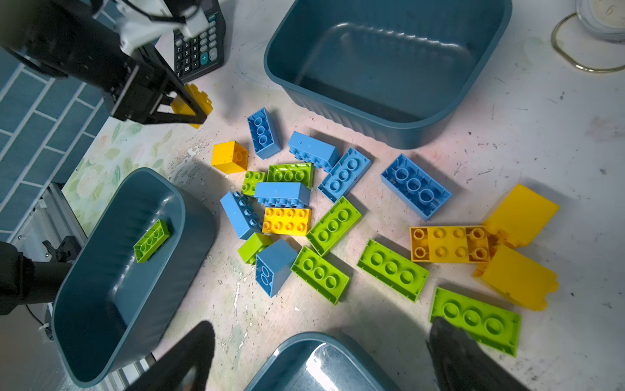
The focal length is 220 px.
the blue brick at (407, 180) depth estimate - 23.3cm
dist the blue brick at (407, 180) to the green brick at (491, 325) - 13.9cm
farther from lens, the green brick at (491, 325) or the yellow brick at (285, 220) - The yellow brick
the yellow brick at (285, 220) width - 3.1cm
